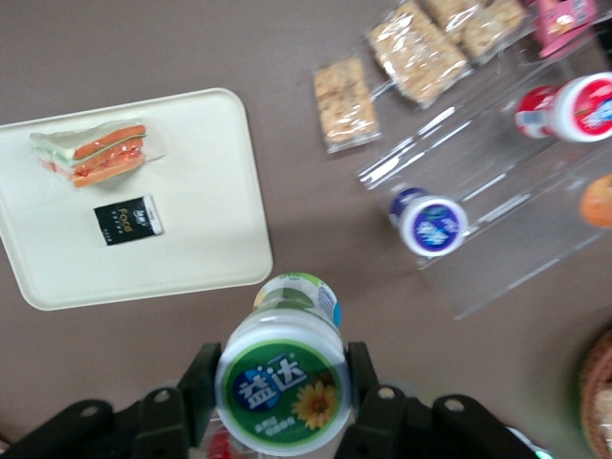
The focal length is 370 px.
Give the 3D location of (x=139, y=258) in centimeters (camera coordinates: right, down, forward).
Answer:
(-24.7, 4.1, 52.9)

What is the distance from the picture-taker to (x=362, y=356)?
132 mm

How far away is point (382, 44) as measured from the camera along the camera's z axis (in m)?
0.428

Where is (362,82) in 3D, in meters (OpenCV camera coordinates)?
(0.062, -0.173, 0.431)

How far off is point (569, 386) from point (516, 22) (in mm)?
520

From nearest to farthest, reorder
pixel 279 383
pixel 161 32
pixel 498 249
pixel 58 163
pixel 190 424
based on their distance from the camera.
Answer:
pixel 190 424 < pixel 279 383 < pixel 58 163 < pixel 161 32 < pixel 498 249

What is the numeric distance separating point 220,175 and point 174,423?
0.429 m

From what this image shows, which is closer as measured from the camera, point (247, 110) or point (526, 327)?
point (247, 110)

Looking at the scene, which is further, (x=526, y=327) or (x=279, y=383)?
(x=526, y=327)

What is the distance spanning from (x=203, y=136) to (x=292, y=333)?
1.340 ft

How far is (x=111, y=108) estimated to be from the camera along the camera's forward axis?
1.556ft

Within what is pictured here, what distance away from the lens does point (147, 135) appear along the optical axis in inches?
19.13

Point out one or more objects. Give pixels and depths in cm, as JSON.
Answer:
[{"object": "green gum", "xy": [282, 375], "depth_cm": 13.6}]

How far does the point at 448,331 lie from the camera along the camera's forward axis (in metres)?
0.541

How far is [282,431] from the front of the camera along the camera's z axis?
140mm

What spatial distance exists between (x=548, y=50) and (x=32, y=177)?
66.4 cm

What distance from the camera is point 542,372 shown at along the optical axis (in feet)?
1.809

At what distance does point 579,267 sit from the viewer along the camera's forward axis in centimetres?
51.0
